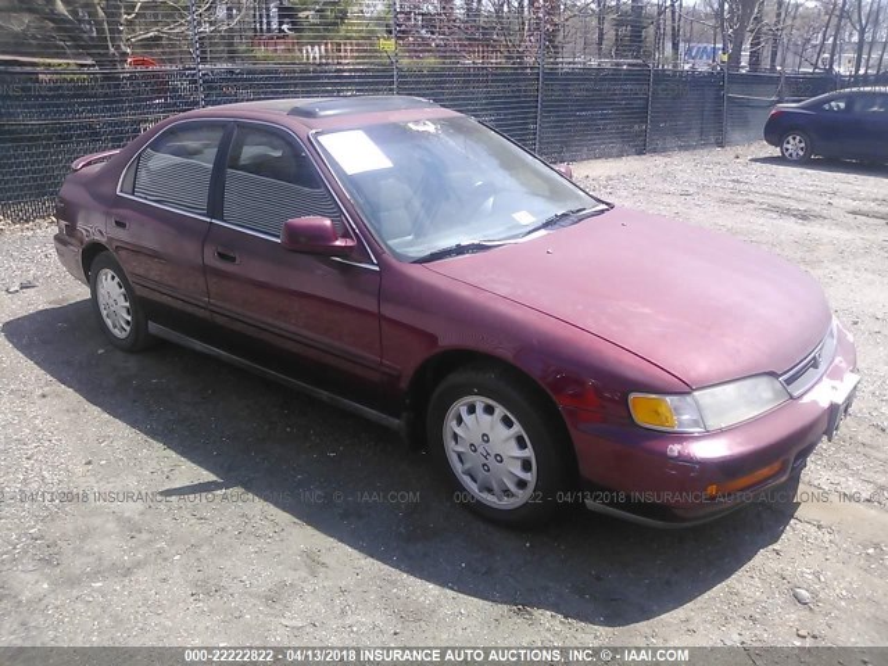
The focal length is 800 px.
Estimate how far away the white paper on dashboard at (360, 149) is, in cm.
390.4
